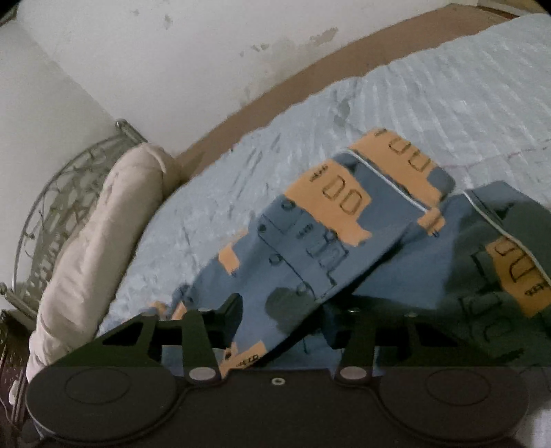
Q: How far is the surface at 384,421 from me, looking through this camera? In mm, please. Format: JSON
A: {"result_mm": 38}
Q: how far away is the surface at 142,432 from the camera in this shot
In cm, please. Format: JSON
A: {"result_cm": 3.3}
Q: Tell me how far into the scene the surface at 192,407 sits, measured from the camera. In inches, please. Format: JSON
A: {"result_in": 1.7}
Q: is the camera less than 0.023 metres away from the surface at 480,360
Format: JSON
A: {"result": false}
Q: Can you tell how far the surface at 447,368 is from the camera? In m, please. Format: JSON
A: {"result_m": 0.049}
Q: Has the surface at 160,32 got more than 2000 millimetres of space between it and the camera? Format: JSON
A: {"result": false}
